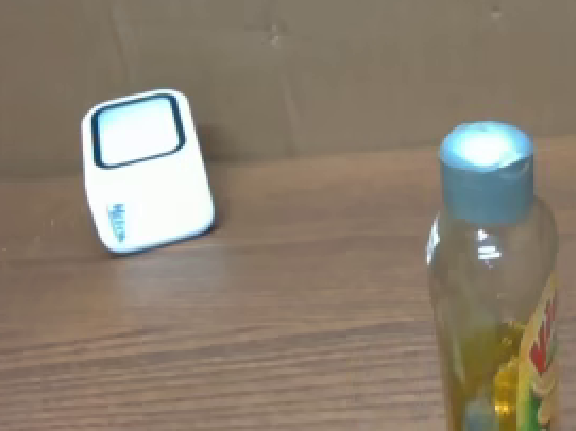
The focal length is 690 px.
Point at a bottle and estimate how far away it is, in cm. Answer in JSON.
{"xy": [496, 236], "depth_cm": 22.9}
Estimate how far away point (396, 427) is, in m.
0.337
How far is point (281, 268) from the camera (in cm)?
48.5
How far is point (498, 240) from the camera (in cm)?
22.9
